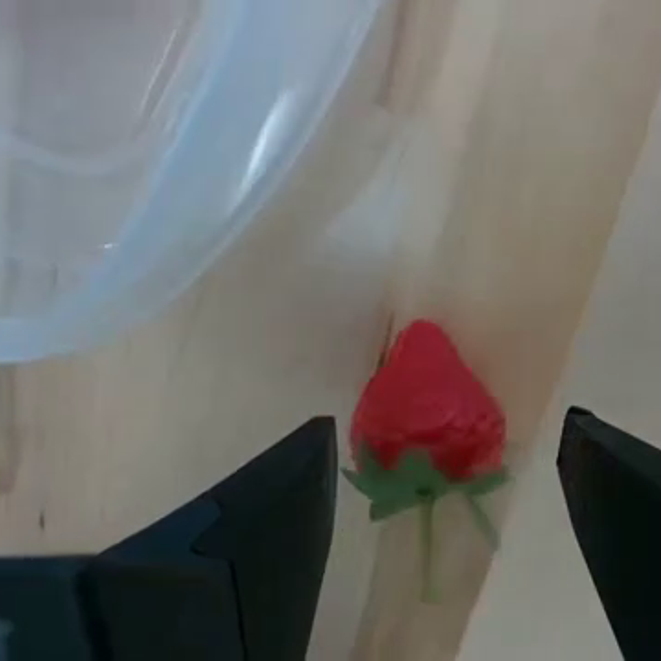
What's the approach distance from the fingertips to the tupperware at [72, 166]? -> Around 3.5 centimetres forward.
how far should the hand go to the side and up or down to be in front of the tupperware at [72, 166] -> 7.8 centimetres to the left and 4.6 centimetres up.
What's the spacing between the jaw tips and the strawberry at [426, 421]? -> 0.5 centimetres.
